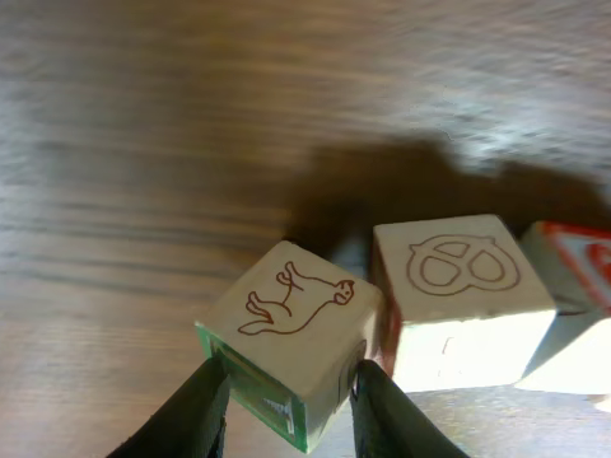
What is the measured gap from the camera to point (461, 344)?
8.5cm

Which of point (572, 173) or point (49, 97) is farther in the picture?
point (572, 173)

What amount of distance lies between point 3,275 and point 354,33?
0.345 ft

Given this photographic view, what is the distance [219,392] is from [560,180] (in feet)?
0.297

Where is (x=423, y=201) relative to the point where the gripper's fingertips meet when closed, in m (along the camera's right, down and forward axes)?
(0.032, -0.041, 0.005)

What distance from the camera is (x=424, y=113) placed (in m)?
0.084

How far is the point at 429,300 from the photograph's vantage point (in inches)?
3.28

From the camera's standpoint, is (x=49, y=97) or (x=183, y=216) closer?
(x=49, y=97)

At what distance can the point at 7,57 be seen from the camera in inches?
2.73

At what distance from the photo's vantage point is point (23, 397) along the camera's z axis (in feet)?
0.489

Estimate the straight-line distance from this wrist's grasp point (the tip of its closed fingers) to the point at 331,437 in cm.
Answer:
11.4

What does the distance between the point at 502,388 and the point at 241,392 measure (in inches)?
4.88

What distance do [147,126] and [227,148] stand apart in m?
0.016

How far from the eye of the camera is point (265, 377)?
81 mm

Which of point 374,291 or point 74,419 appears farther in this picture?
point 74,419

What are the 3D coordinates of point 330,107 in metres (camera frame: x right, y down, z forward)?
(0.005, -0.024, 0.081)

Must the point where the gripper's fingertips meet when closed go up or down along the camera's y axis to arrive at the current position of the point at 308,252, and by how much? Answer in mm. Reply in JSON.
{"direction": "up", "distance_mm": 29}

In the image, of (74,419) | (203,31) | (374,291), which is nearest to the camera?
(203,31)

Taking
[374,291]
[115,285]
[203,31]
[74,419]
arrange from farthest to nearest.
[74,419] → [115,285] → [374,291] → [203,31]

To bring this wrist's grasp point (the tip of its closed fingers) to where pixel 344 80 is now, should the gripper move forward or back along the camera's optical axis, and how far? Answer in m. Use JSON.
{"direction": "back", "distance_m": 0.017}

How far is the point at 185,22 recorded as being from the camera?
68 millimetres

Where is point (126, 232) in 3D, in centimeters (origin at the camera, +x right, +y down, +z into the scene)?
(-4.4, 0.1, 9.9)

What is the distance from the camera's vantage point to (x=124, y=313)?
0.119 m

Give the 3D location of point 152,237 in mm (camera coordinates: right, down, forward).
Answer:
(-38, 2, 100)

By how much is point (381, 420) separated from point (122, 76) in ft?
0.248

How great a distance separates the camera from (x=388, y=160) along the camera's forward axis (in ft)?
0.297
